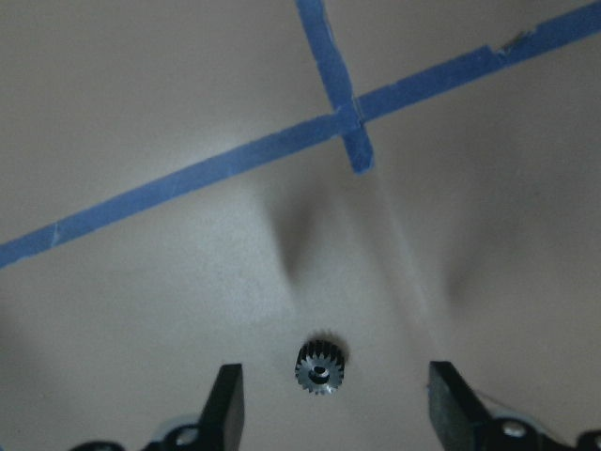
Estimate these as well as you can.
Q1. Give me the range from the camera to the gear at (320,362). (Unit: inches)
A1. 7.5in.

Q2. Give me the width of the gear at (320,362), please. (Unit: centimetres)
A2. 2.1cm.

